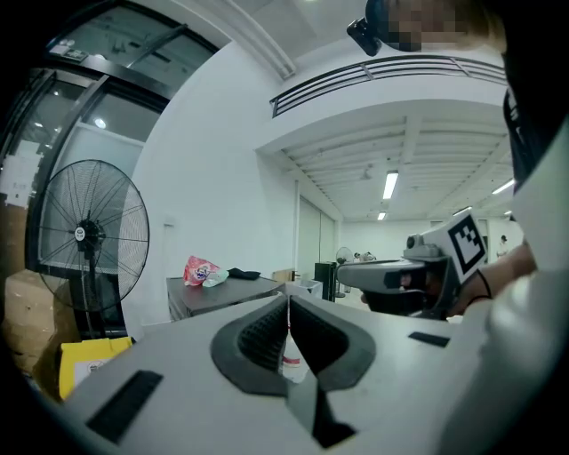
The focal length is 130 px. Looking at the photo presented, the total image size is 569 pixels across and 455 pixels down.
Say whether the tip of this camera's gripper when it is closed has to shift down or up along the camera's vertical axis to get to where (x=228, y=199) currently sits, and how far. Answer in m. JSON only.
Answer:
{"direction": "up", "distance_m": 0.369}

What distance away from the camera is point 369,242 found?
4.917 meters

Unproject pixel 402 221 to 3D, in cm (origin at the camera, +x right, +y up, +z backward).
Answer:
(464.6, 23.6, -439.0)

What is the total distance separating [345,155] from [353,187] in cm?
131.7

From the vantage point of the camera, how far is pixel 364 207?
14.287ft

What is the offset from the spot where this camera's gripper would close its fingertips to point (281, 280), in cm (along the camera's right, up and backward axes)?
(-9.1, -79.6, -194.8)

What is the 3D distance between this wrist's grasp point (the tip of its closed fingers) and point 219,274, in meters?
0.737

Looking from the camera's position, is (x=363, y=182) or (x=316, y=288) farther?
(x=363, y=182)

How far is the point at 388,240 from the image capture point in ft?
14.942

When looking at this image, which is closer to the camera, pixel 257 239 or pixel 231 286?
pixel 231 286

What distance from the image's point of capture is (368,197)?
11.784 ft

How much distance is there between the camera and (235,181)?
1486mm

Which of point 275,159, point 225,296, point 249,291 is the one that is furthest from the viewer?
point 275,159

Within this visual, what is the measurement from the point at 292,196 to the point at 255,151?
3.789ft

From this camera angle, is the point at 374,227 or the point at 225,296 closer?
the point at 225,296

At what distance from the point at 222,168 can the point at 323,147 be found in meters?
1.621

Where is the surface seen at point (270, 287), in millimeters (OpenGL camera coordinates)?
(-94, -358, -754)

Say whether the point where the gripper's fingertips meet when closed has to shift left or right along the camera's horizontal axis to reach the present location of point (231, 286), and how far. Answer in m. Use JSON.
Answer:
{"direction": "left", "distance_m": 0.323}

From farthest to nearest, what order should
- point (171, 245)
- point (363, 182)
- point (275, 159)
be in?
point (363, 182), point (275, 159), point (171, 245)

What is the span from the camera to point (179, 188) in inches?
38.01

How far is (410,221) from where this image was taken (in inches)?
166.32

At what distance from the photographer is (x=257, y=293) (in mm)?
632

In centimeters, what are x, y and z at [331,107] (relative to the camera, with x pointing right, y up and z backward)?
(49.4, 133.0, -114.8)

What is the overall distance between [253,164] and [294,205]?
3.939 feet

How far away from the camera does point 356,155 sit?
6.616 feet

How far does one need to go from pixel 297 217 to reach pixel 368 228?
3.977 metres

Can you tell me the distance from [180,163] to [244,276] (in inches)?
45.44
